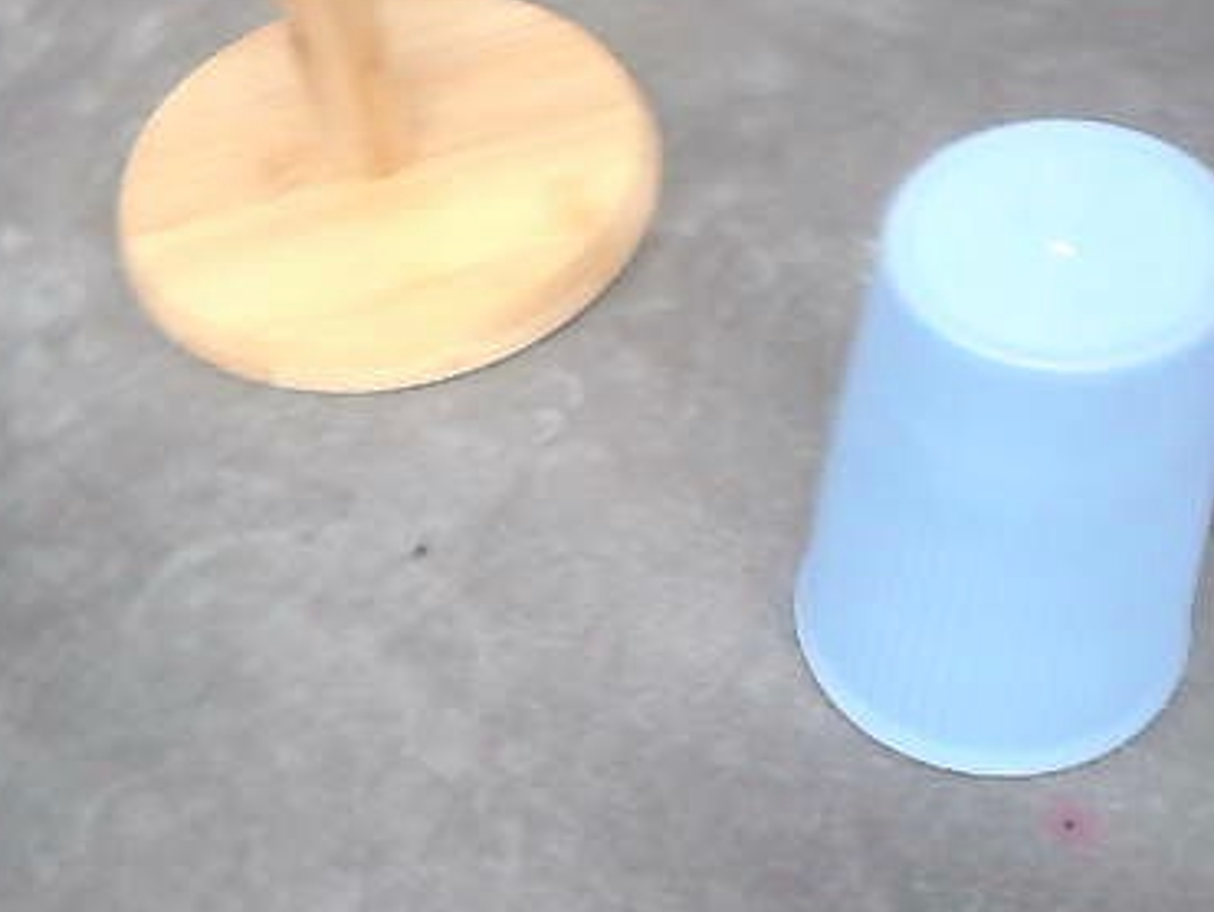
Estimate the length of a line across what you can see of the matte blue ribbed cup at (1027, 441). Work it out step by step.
Actual size ~ 12.5 cm
Edges: (962, 770), (1092, 123)
Size in pixels = sqrt((1092 - 962)**2 + (770 - 123)**2) = 660 px
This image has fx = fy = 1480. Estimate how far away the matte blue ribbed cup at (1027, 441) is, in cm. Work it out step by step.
Distance = focal length * actual size / size in pixels = 1480 * 12.5 / 660 = 28.0 cm
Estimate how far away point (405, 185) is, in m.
0.399
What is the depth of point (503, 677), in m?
0.330
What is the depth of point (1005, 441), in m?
0.239
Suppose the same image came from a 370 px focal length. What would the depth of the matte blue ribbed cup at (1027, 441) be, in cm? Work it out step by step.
Distance = focal length * actual size / size in pixels = 370 * 12.5 / 660 = 7.0 cm
